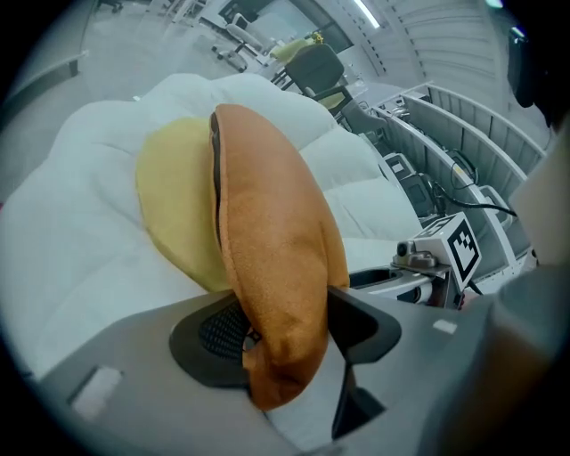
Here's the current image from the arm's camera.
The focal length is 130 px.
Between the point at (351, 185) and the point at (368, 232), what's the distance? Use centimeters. 14.7 cm
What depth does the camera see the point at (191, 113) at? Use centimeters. 20.2 cm
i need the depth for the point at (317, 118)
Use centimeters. 36.8 cm
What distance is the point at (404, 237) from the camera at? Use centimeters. 28.7 cm
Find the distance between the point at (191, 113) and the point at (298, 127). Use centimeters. 29.0 cm
